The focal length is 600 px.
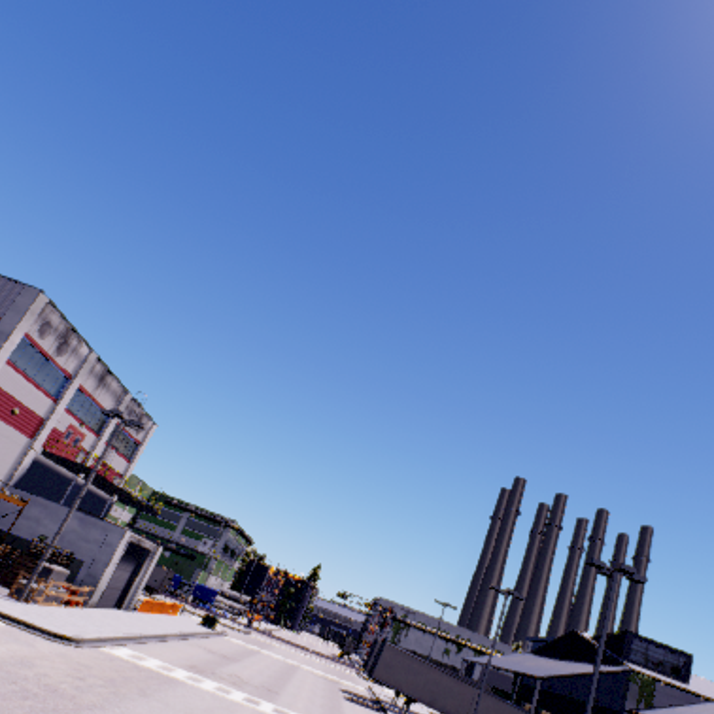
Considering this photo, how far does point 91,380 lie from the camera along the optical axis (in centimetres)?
4522

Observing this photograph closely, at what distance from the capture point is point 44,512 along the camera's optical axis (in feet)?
128

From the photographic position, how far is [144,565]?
4468 centimetres

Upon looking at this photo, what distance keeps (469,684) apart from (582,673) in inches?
401

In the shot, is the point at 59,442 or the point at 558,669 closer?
the point at 558,669

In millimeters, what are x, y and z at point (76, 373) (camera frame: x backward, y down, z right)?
(-42797, 1320, -18619)

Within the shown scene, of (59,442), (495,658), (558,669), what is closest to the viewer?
(558,669)

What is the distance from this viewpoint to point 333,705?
3613 cm

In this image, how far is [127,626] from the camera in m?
35.7

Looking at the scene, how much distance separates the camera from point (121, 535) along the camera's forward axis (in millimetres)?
38453

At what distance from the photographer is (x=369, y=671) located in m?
45.6

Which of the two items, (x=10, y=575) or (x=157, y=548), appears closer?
(x=10, y=575)

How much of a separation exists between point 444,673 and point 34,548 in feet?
96.4

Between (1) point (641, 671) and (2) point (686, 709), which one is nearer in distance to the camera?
(2) point (686, 709)

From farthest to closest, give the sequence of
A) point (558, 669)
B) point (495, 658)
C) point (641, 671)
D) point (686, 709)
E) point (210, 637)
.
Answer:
1. point (495, 658)
2. point (210, 637)
3. point (558, 669)
4. point (641, 671)
5. point (686, 709)

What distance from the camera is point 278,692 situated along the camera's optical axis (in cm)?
3325

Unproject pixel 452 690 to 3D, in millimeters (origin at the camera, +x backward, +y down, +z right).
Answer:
(-43605, 25197, 7369)

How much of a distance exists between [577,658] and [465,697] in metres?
10.2

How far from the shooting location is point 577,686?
44.4m

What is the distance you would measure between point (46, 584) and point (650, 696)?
36383mm

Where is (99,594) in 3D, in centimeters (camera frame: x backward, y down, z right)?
(-3784, 1469, -1549)

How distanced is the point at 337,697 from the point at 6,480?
25.9 m

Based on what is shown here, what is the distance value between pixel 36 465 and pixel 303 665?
31527mm
